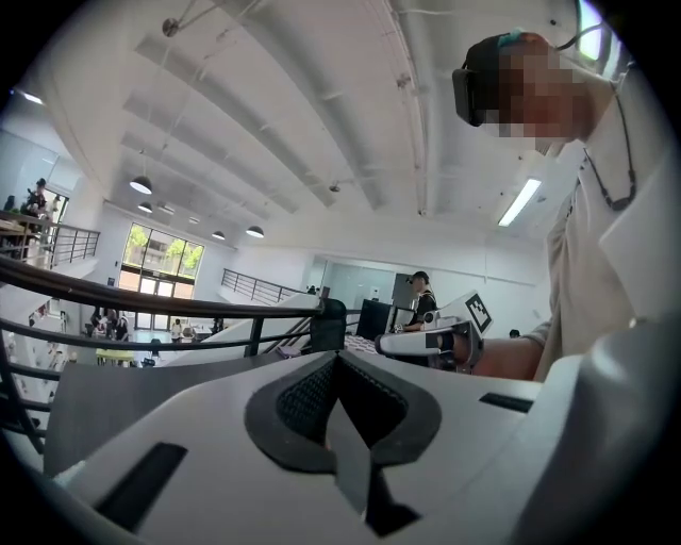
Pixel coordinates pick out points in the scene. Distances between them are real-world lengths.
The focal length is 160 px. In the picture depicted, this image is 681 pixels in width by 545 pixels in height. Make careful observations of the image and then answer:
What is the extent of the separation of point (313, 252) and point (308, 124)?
335.1 centimetres

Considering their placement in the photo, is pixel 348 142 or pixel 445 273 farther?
pixel 445 273

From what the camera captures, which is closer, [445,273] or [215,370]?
[215,370]

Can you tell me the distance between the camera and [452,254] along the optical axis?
307.6cm

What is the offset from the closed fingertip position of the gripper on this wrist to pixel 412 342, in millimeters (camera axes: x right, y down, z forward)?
(82, 30, 62)

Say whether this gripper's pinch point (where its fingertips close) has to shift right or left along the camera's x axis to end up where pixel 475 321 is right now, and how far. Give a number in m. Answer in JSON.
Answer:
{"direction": "right", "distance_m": 0.185}

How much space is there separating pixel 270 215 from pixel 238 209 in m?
1.21

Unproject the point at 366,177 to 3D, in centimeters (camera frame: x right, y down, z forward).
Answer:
(62.6, -199.3, 304.8)

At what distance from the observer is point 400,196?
3.42 metres

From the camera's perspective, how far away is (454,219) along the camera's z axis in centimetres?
314.0

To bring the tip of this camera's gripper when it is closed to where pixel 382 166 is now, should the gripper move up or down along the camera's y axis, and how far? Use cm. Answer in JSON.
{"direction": "up", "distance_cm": 212.2}

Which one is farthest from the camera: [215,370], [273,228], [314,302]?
[273,228]

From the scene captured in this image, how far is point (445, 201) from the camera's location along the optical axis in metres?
2.92

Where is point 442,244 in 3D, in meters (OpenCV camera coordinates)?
(2.382, -0.632, 3.223)

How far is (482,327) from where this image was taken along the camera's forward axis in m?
0.17

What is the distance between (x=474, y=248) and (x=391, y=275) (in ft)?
8.23

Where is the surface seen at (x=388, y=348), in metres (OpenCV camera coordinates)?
(0.061, 0.090, 0.173)

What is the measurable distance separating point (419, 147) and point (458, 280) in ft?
8.88

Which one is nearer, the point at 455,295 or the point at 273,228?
the point at 455,295

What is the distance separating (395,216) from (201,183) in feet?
18.71

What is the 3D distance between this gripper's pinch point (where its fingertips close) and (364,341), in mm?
1864

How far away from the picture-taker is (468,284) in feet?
9.36

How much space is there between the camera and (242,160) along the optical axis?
10.486ft

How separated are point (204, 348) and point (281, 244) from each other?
5.09m

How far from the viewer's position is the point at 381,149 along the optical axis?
2359mm

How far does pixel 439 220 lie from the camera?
3310mm

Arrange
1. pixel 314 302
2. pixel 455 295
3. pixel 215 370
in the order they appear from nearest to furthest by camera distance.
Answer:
pixel 215 370 < pixel 455 295 < pixel 314 302
